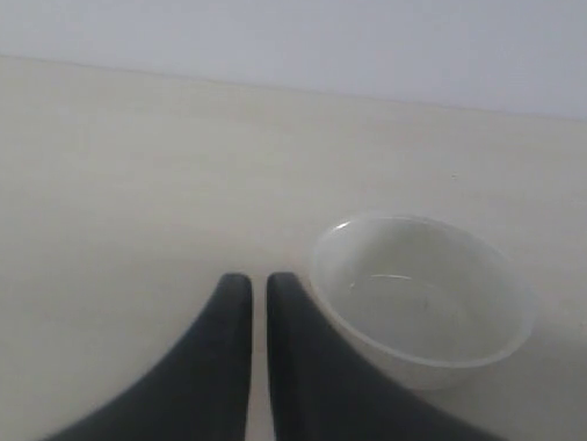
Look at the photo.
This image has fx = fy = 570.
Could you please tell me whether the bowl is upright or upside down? The bowl is upright, with its opening facing up.
Given the spot at [575, 267] and the spot at [294, 6], return the one closer to the camera. The spot at [575, 267]
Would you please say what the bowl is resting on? The bowl is resting on a pale, flat surface.
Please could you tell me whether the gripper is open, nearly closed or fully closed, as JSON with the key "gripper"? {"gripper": "nearly closed"}
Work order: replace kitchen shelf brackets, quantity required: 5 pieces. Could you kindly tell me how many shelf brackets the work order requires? The work order requires 5 pieces.
How far does the camera sit from the white bowl near [421, 301]? About 39.5 cm
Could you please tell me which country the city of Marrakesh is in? Marrakesh is in Morocco.
Distance between the white bowl near [421, 301] and the spot at [354, 176] please About 16.6 cm
